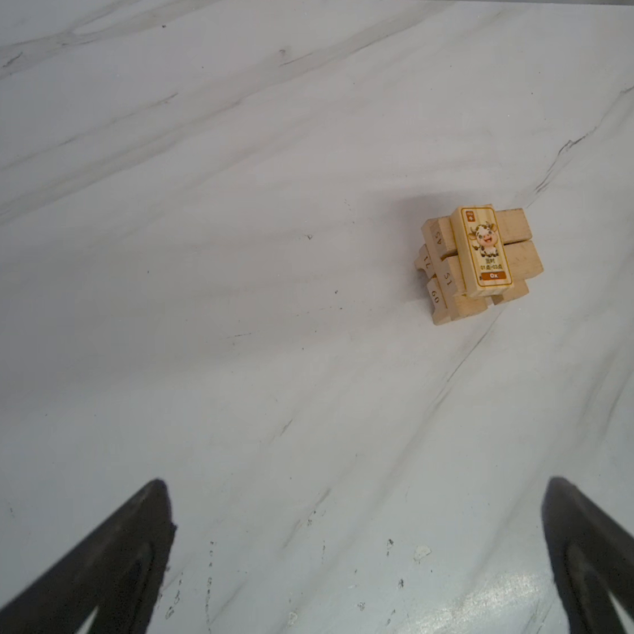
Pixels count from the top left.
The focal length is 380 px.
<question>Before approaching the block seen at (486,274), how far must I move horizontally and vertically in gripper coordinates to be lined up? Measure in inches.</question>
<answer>Right by 3.5in, then down by 0.9in.</answer>
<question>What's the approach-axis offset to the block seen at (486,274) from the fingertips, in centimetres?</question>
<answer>17.2cm.</answer>
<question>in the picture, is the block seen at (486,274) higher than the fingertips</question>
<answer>Yes.</answer>
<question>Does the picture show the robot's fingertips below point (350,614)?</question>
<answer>No.</answer>
